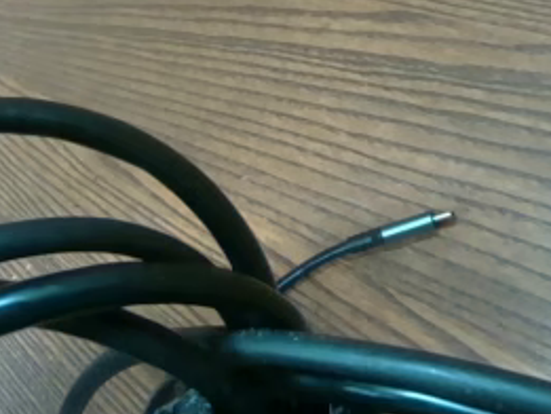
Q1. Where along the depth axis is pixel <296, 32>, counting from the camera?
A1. roughly 0.350 metres

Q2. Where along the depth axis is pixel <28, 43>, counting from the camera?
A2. roughly 0.480 metres

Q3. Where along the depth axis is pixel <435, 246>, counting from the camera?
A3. roughly 0.264 metres

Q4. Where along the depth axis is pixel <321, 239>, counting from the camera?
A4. roughly 0.292 metres

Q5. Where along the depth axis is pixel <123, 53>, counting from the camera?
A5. roughly 0.417 metres

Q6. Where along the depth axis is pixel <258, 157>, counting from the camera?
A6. roughly 0.328 metres

